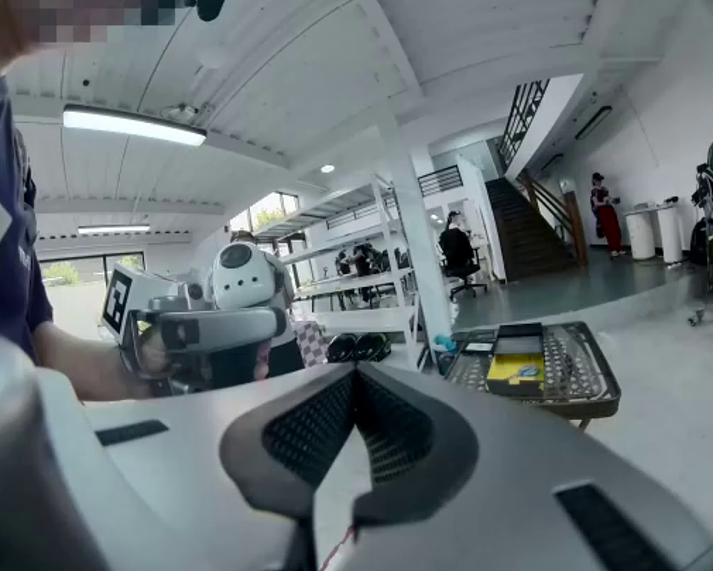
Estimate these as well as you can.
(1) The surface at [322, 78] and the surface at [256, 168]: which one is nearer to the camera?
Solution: the surface at [322, 78]
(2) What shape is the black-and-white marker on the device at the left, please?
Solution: Square
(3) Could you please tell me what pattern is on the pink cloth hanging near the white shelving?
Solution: A checked pattern
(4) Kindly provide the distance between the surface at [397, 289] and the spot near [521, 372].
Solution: Best guess: 1.16 metres.
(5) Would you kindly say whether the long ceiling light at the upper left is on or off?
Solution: It is on
